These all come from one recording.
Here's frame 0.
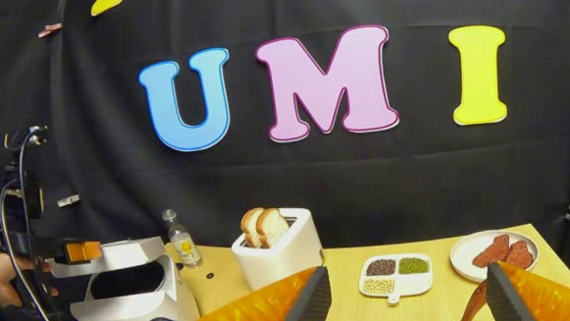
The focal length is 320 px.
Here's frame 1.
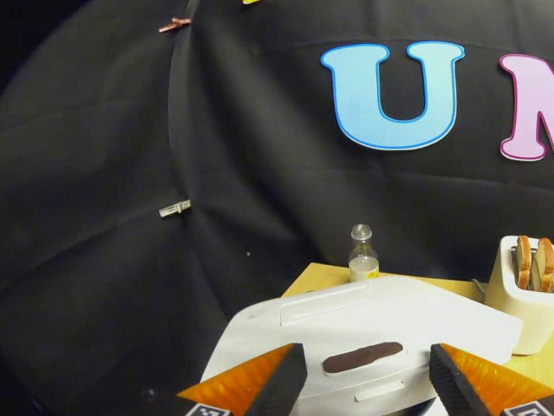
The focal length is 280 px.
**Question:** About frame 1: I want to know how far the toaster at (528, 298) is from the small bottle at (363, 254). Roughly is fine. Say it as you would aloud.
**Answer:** Thirty-two centimetres.

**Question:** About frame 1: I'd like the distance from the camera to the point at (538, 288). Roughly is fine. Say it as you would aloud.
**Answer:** Twenty-five centimetres.

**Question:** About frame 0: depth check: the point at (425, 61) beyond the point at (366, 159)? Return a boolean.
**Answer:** False

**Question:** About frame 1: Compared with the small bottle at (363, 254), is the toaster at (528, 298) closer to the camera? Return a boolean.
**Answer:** True

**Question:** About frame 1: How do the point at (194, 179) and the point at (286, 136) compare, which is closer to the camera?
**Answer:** The point at (286, 136).

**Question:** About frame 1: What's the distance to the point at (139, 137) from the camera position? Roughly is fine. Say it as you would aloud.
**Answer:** Seventy-three centimetres.

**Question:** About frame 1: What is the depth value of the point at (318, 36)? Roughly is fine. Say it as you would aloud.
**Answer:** Fifty-four centimetres.

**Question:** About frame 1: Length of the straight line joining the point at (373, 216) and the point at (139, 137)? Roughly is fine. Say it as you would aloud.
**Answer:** Seventy-three centimetres.

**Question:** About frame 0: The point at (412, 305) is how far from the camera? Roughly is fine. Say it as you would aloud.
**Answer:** Fifty-two centimetres.

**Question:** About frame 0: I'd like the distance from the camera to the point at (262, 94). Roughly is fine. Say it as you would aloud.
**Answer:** Eighty-seven centimetres.

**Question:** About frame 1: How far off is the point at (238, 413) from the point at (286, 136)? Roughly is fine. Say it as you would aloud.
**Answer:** Sixty-six centimetres.

